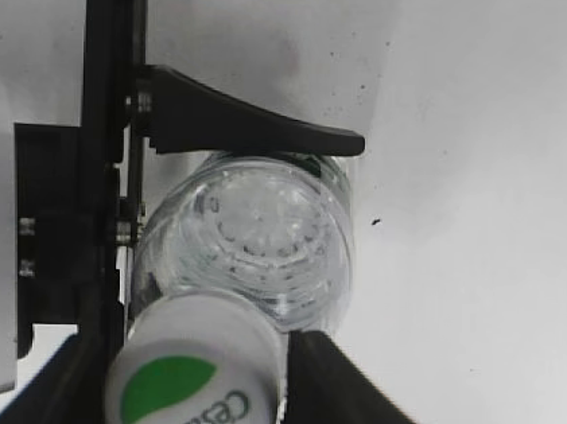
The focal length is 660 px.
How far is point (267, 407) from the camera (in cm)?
11.3
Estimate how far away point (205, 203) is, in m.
0.181
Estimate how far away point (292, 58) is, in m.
0.254
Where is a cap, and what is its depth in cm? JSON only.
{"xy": [194, 409], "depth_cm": 11.3}
